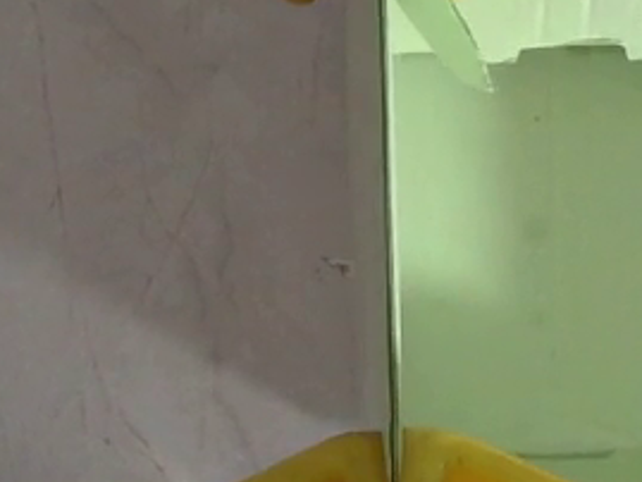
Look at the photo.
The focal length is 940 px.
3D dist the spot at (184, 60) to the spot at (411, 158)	8.0 cm
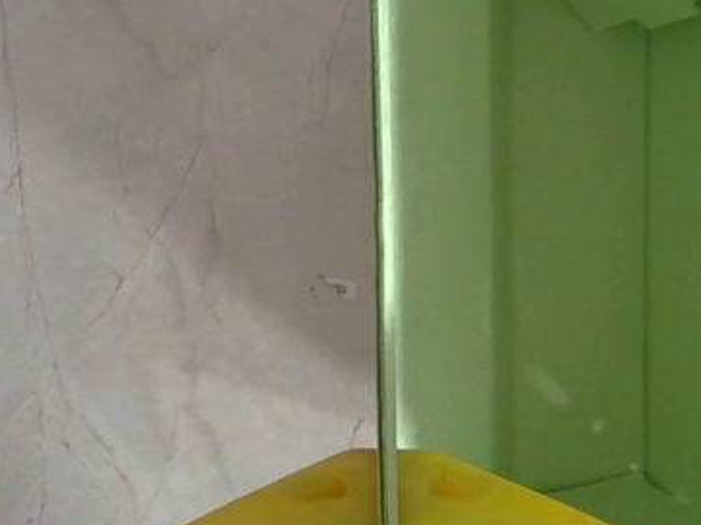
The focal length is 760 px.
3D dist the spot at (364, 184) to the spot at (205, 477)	9.3 cm
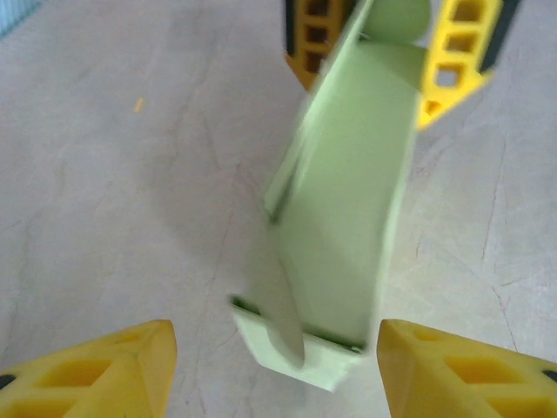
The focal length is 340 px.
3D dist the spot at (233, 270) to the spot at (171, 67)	24.8 cm
